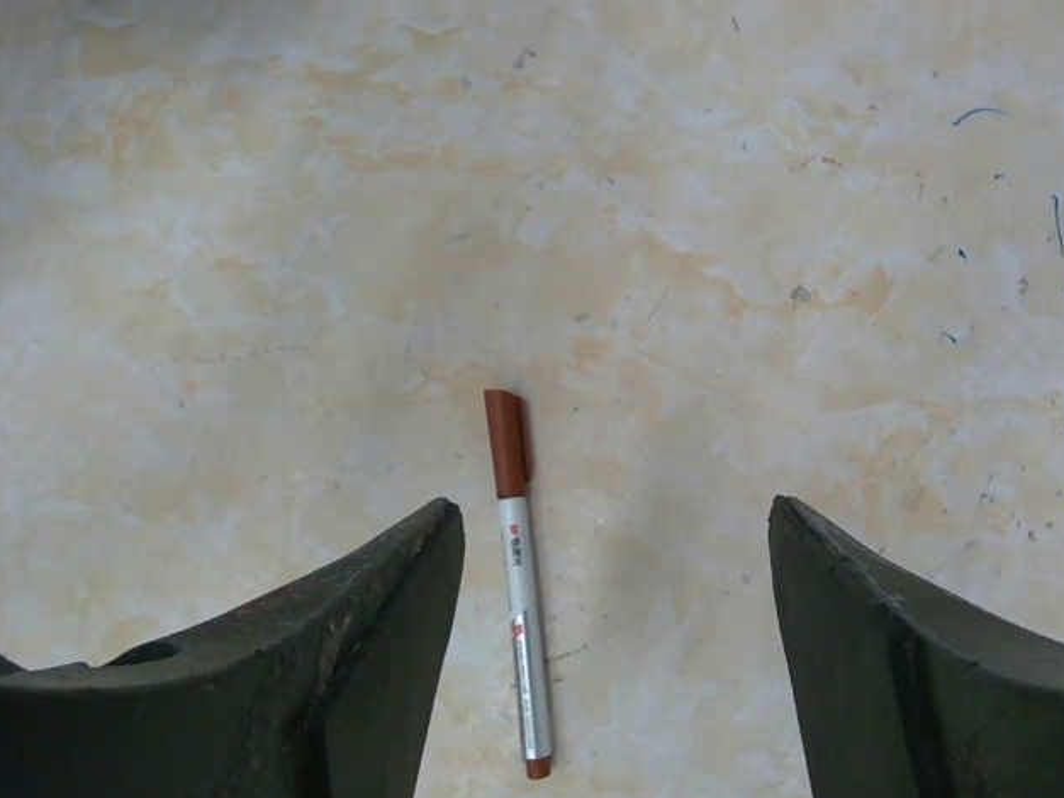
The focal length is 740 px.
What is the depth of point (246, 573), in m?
0.286
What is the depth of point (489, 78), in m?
0.309
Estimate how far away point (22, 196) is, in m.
0.318
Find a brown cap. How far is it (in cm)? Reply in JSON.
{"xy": [501, 403], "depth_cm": 27.7}
